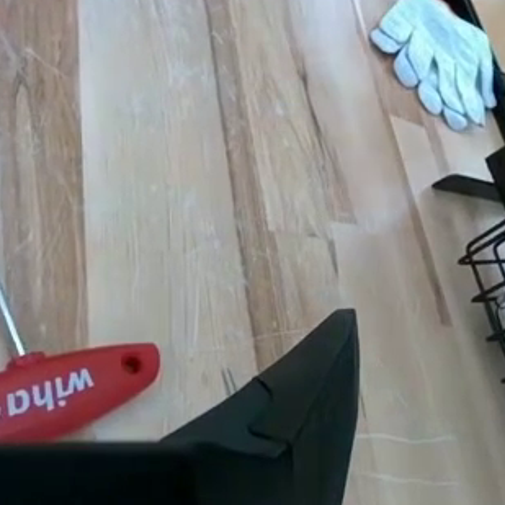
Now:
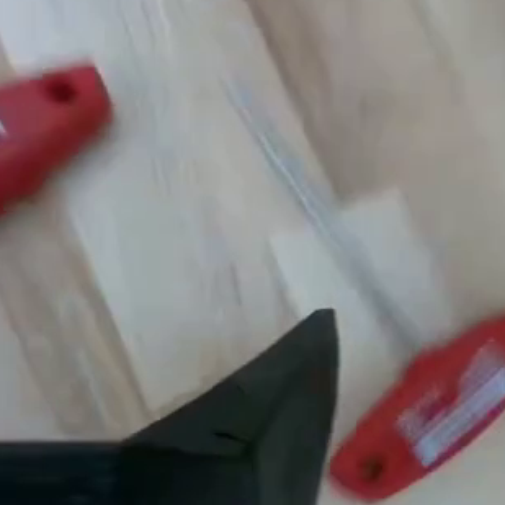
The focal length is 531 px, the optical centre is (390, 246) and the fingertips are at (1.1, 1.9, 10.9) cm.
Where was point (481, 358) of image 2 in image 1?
out of view
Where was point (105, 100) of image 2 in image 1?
[157, 375]
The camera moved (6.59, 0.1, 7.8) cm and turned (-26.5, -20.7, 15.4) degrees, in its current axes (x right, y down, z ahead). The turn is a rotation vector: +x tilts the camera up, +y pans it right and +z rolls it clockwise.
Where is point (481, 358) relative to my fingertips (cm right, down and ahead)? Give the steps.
Same point in image 1: out of view, so can't triangulate
Estimated depth: about 15.1 cm
Right of the camera = (x - centre x) * depth / focal length = (481 - 390) * 15.1 / 531 = 2.6 cm
Down from the camera = (y - centre y) * depth / focal length = (358 - 246) * 15.1 / 531 = 3.2 cm
Offset = (right, down, depth) - fingertips = (2.6, 3.2, 15.1) - (1.1, 1.9, 10.9) = (1.5, 1.3, 4.2) cm
Between the fingers? no
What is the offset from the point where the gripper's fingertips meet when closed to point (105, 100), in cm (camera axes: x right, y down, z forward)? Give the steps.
Same point in image 1: (157, 375)
Lens distortion: small
Without the rotation = (157, 375) rotated by (26.5, 20.7, -15.4) degrees = (371, 152)
Parallax in x = 371 - 105 = 266 px
Pixels from centre = 371 - 390 = -19 px
Depth = (focal length * move right - pixels from centre * move ahead) / parallax = (531 * 6.59 - (-19) * 7.8) / 266 = (3499.29 - (-148.2)) / 266 = 3647.49 / 266 = 13.7 cm
Right of the camera = (x - centre x) * depth / focal length = (105 - 390) * 13.7 / 531 = -7.4 cm
Down from the camera = (y - centre y) * depth / focal length = (100 - 246) * 13.7 / 531 = -3.8 cm
Offset = (right, down, depth) - fingertips = (-7.4, -3.8, 13.7) - (1.1, 1.9, 10.9) = (-8.5, -5.7, 2.8) cm
Between the fingers? no
